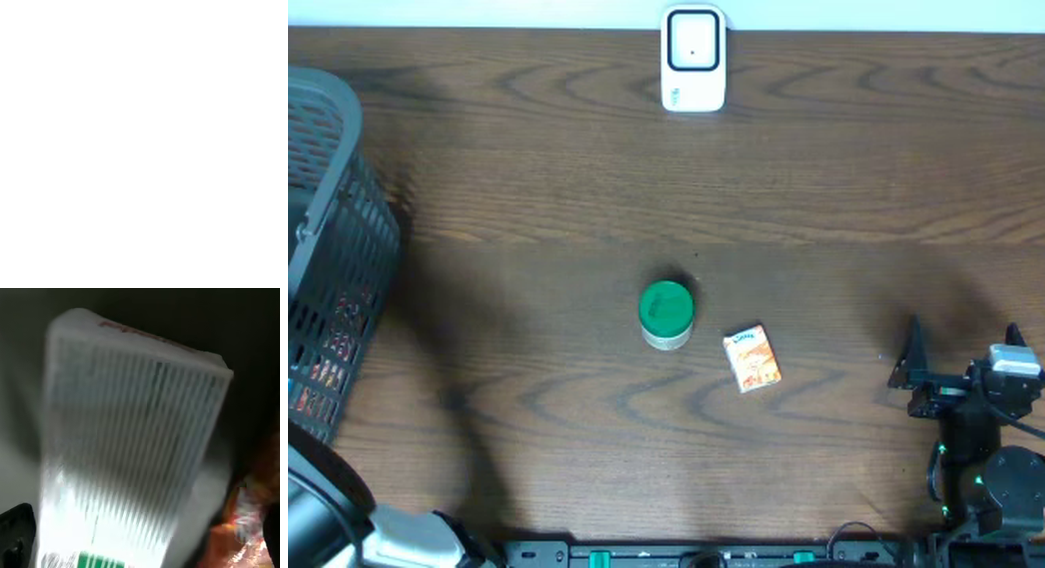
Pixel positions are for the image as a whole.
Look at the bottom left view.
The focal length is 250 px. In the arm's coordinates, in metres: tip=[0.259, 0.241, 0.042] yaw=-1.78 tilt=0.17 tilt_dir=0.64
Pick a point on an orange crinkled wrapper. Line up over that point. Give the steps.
Orange crinkled wrapper: at (248, 529)
Spot straight below the gripper: (146, 517)
Error right in the picture ≈ 0.039 m
Error up in the picture ≈ -0.006 m
Picture right, in the arm's axes = (cos(yaw), sin(yaw)) = (cos(-1.78), sin(-1.78)) = (-0.208, -0.978)
Picture up, in the arm's axes = (-sin(yaw), cos(yaw)) = (0.978, -0.208)
Move = error right * picture right + error up * picture up = 0.039 * (-0.208, -0.978) + (-0.006) * (0.978, -0.208) = (-0.014, -0.037) m
New position = tip + move = (0.259, 0.241) + (-0.014, -0.037) = (0.245, 0.204) m
Distance to move = sqrt((-0.014)^2 + (-0.037)^2) = 0.040 m
Already lined up (within 0.02 m)? 0.040 >= 0.02, so no
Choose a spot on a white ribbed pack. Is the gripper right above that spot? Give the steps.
White ribbed pack: at (132, 428)
Spot straight below the gripper: (146, 517)
Error right in the picture ≈ -0.004 m
Error up in the picture ≈ 0.037 m
Picture right, in the arm's axes = (cos(yaw), sin(yaw)) = (cos(-1.78), sin(-1.78)) = (-0.208, -0.978)
Picture up, in the arm's axes = (-sin(yaw), cos(yaw)) = (0.978, -0.208)
Move = error right * picture right + error up * picture up = -0.004 * (-0.208, -0.978) + 0.037 * (0.978, -0.208) = (0.037, -0.004) m
New position = tip + move = (0.259, 0.241) + (0.037, -0.004) = (0.296, 0.237) m
Distance to move = sqrt(0.037^2 + (-0.004)^2) = 0.037 m
Lined up (within 0.02 m)? 0.037 >= 0.02, so no
